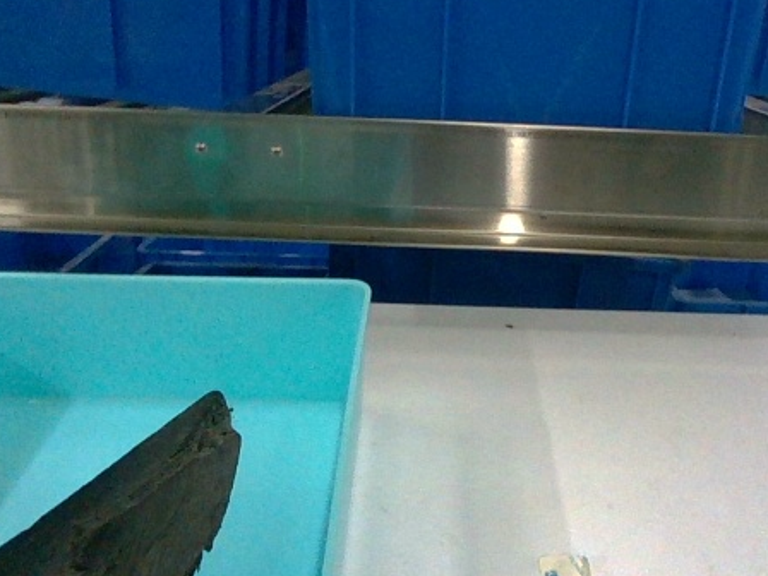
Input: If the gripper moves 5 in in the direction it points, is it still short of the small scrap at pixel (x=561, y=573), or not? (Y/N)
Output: Y
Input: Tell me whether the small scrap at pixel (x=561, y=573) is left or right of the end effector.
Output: right
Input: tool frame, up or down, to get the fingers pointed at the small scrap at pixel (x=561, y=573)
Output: down
